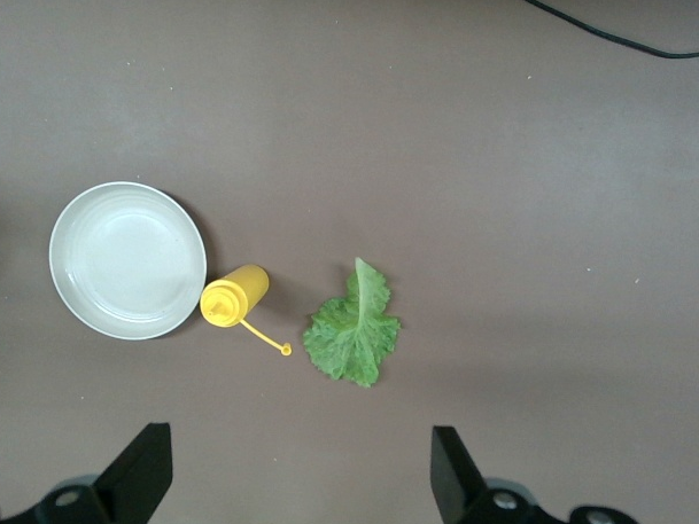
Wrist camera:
Input: A curtain drawn across the picture starting from the right side would cover which first, the green lettuce leaf or the yellow squeeze bottle @ 233,295?
Output: The green lettuce leaf.
Input: After rotating the frame by 180°, which direction from the green lettuce leaf, right or left, would you look to find the yellow squeeze bottle @ 233,295?
Output: Right.
